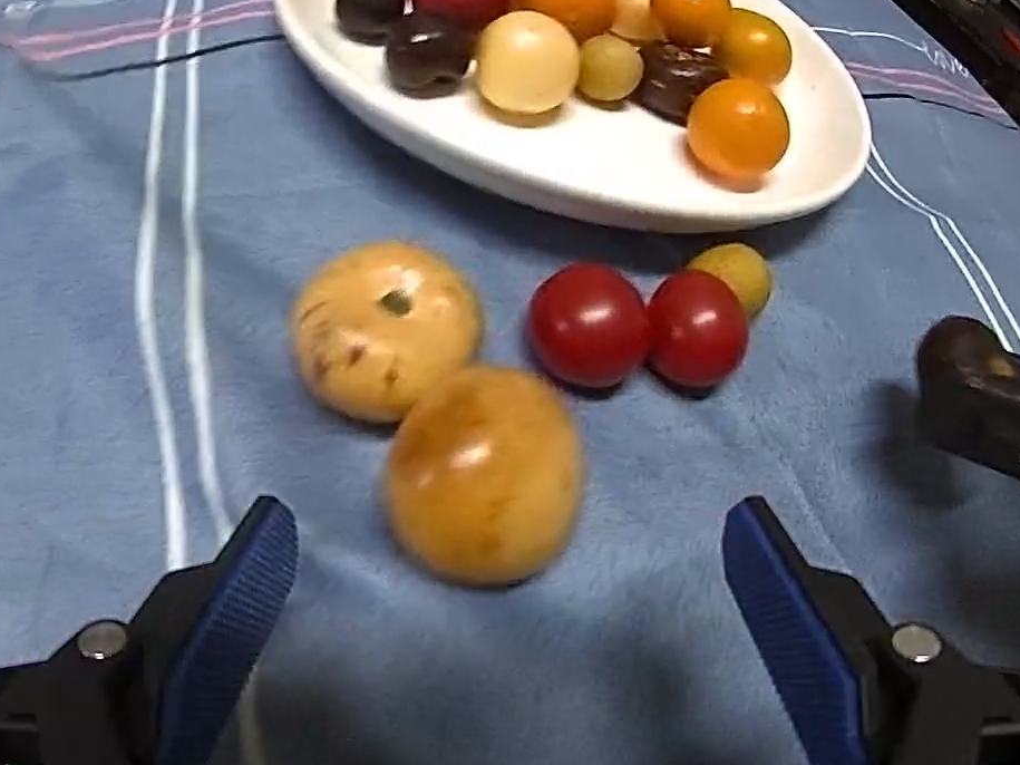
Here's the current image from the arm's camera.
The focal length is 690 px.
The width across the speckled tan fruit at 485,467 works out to 1.5 inches.
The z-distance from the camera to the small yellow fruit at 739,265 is 7.7 inches.
